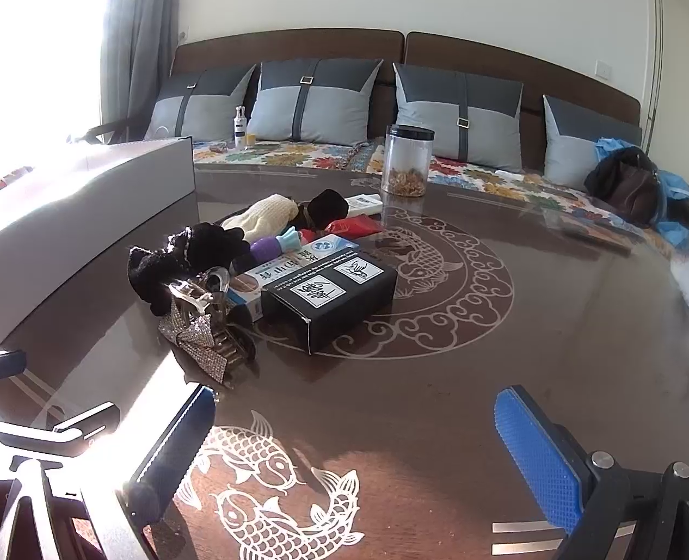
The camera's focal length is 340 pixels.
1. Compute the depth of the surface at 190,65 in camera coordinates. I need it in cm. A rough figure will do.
144 centimetres from the camera.
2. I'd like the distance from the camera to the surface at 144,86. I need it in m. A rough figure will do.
1.42 metres or so.
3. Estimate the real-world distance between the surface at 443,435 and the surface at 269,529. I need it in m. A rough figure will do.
Straight line: 0.12 metres.
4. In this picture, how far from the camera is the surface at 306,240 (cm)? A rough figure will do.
Approximately 35 centimetres.
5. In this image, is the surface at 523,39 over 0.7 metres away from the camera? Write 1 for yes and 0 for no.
1
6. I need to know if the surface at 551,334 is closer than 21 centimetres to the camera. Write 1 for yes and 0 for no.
0
